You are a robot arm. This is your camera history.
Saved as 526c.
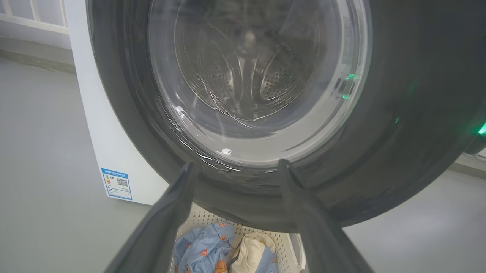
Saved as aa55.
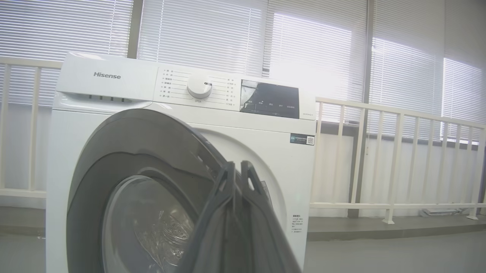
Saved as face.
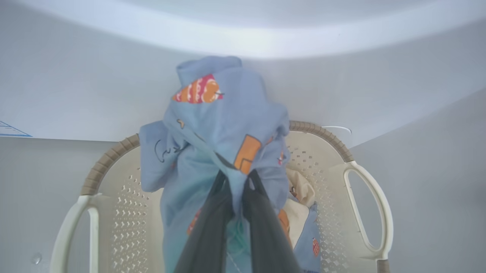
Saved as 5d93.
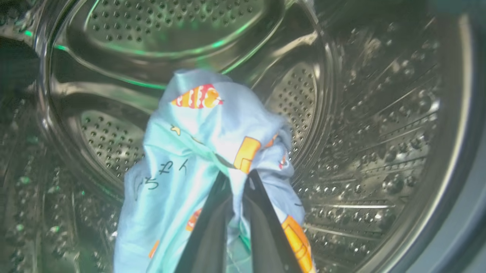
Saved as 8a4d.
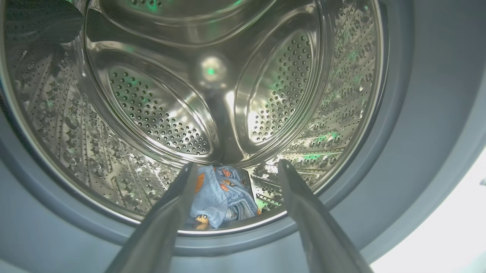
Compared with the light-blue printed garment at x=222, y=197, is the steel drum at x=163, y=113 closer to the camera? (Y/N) N
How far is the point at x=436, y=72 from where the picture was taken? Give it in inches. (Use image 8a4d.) Approximately 3.7 inches
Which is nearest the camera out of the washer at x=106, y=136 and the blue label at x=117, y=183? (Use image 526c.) The washer
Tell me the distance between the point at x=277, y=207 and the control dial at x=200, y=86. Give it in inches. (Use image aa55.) Approximately 13.5 inches
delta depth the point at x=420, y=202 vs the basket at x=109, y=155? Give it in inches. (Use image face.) Approximately 8.7 inches
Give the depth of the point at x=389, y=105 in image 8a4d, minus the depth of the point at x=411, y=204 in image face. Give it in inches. -10.0 inches
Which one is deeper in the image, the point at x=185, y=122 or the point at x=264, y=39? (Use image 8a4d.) The point at x=185, y=122
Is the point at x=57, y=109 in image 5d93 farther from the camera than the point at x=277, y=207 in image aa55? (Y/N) N
